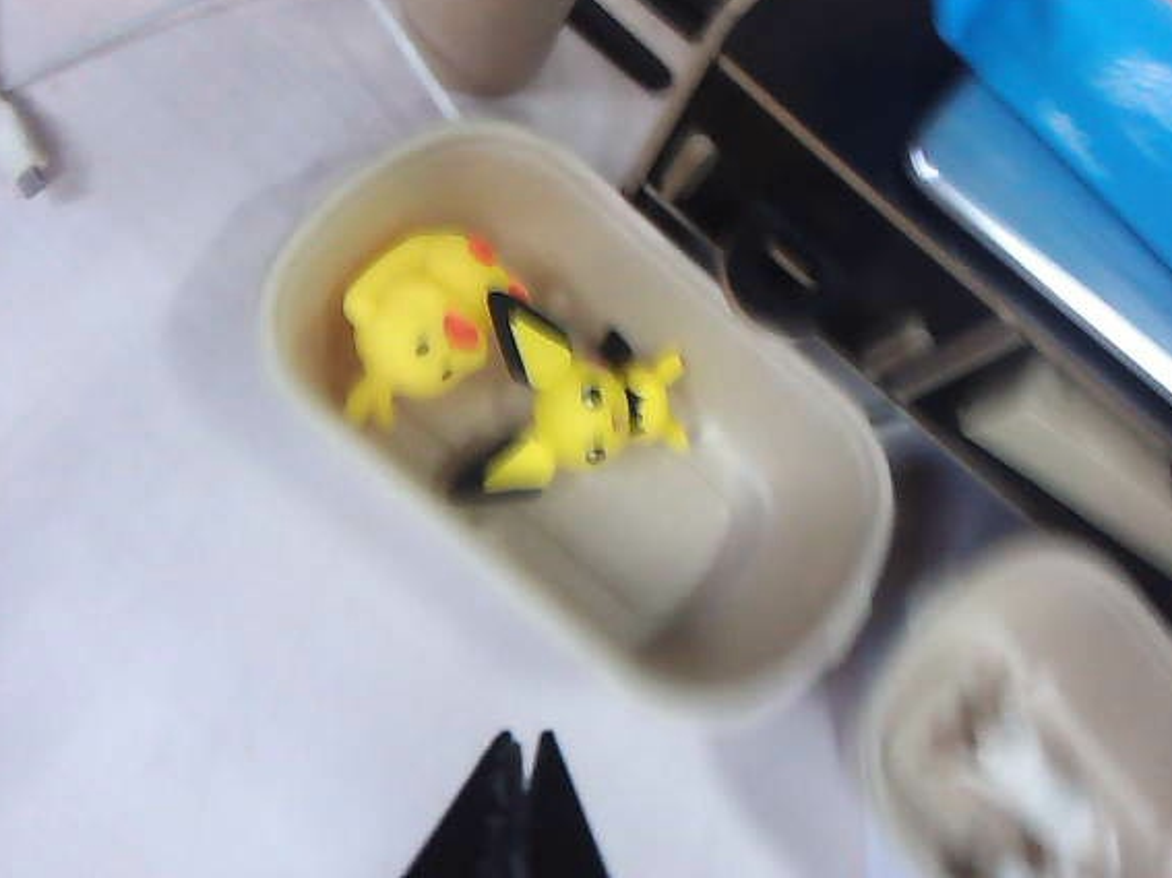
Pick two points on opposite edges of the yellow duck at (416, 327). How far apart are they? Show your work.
Actual span ~ 4.1 cm
Opposite edges: (370, 265), (458, 382)
Span in the image = sqrt((458 - 370)**2 + (382 - 265)**2) = 146 px
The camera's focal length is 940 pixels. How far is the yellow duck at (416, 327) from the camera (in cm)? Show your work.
Depth = focal length * actual span / span in the image = 940 * 4.1 / 146 = 26.4 cm
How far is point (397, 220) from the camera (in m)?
0.28
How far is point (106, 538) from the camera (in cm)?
26.2
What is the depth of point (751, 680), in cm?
24.8
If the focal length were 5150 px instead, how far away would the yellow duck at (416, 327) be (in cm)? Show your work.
Depth = focal length * actual span / span in the image = 5150 * 4.1 / 146 = 144.6 cm
